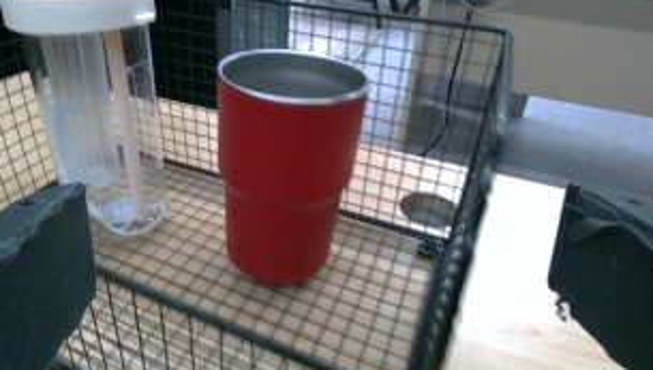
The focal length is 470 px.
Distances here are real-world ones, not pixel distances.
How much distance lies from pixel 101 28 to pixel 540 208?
0.369m

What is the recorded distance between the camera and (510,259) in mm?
359

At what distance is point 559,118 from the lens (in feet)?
7.073

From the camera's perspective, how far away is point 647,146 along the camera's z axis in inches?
78.23

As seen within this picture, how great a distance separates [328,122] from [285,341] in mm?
133

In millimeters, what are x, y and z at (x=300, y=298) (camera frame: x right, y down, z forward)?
(-17, 73, 304)

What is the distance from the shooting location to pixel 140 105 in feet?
0.929

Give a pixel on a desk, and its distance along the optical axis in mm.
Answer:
[598,9], 1348 mm

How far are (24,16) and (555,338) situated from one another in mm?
358

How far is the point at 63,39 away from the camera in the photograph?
237mm

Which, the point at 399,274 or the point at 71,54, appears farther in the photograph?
the point at 399,274

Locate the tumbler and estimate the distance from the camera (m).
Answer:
[90,95], 0.258 m

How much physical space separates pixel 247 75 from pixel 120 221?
0.135 meters

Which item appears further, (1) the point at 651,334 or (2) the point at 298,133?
(2) the point at 298,133

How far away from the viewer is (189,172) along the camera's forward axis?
1.366ft

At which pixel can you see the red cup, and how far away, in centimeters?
[290, 170], 24.0 centimeters

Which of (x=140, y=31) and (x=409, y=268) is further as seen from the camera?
(x=409, y=268)

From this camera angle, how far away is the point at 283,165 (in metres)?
0.239

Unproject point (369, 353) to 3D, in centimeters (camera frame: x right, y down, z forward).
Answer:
(2.4, 9.7, 27.3)

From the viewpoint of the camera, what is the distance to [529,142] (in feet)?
6.405
